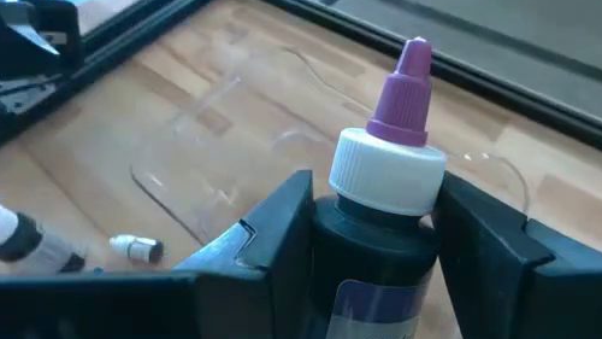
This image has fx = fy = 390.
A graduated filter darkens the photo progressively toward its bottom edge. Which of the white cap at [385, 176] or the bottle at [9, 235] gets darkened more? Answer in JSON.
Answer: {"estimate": "the bottle"}
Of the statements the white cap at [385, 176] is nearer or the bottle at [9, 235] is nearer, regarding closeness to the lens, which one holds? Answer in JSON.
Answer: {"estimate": "the white cap is nearer"}
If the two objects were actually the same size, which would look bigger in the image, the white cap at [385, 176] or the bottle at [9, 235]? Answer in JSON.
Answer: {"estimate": "the white cap"}
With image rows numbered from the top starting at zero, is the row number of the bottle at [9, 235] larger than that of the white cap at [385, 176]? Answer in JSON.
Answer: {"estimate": "yes"}
